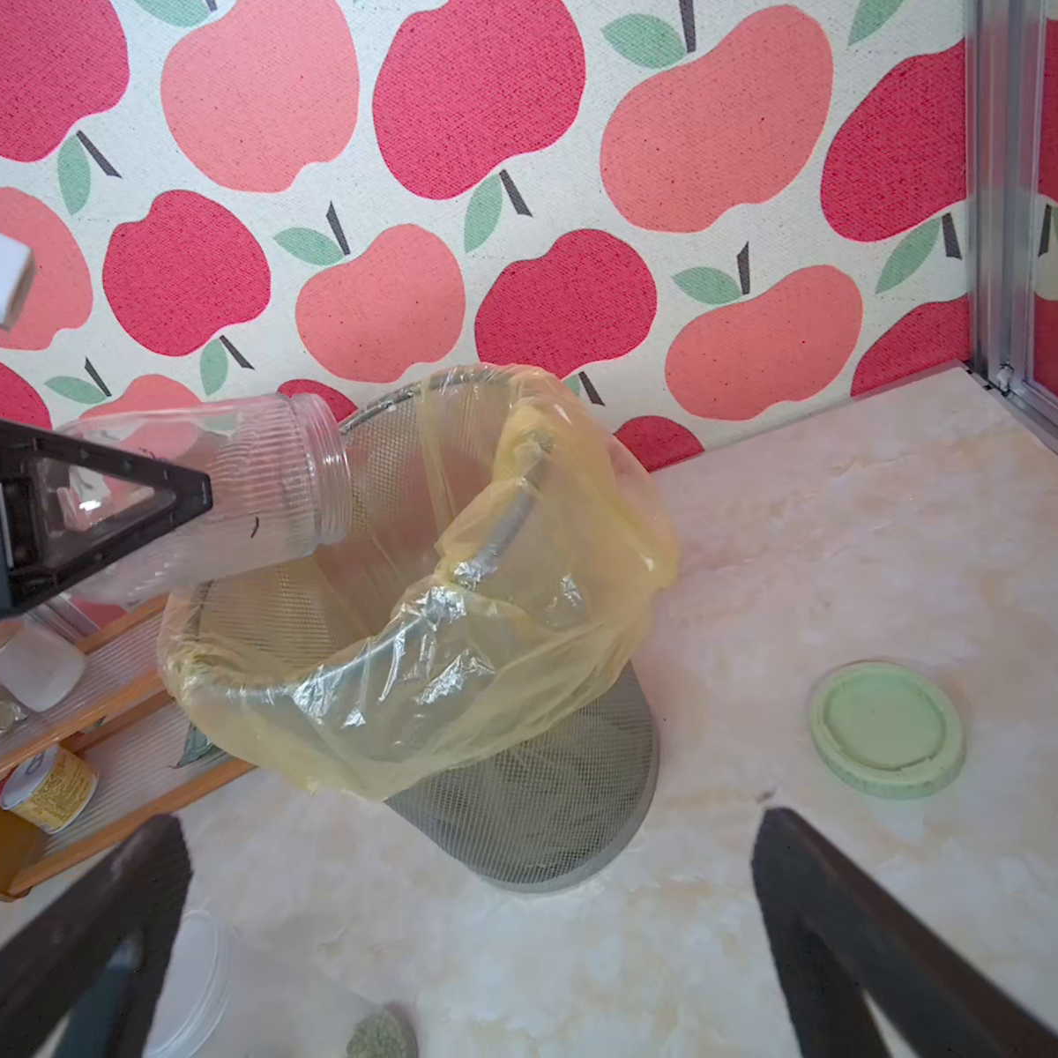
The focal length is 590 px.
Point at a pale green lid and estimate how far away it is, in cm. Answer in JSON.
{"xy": [888, 732], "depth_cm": 37.0}
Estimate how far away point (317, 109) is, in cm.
53.3
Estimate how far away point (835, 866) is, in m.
0.079
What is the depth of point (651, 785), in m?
0.411
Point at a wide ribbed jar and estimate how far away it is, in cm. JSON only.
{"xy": [272, 484], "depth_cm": 26.0}
